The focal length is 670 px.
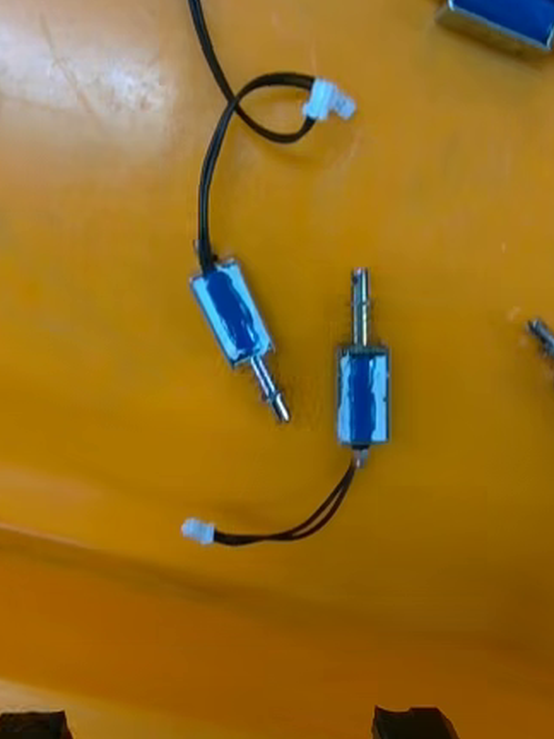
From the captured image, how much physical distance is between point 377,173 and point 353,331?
4.6 centimetres

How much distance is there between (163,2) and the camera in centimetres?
18.9

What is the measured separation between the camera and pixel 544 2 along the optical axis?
184 millimetres

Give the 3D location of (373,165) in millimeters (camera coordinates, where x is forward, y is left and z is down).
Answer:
(202, -28, -59)

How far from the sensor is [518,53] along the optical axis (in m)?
0.198

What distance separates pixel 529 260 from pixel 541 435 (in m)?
0.056

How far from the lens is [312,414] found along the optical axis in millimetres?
218

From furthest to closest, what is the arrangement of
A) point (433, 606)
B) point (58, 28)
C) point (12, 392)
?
point (433, 606), point (12, 392), point (58, 28)

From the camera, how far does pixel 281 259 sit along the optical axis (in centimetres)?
20.6

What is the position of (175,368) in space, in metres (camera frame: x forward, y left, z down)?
(0.212, 0.032, 0.000)

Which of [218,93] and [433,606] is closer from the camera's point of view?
[218,93]

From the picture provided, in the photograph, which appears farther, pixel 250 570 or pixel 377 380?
pixel 250 570

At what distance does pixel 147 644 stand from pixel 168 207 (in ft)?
0.425

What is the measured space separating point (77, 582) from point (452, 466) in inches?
5.04

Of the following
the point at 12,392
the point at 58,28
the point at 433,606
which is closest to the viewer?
the point at 58,28

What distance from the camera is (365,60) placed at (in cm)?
19.5

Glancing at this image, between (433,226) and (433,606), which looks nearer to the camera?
(433,226)

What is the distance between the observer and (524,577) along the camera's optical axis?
9.28 inches

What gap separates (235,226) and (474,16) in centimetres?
8.3

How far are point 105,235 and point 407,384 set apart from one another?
104 mm

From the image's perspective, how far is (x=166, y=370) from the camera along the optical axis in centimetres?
21.2

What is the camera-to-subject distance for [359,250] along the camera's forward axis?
0.679ft

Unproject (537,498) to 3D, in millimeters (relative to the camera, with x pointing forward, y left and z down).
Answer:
(229, -87, 44)
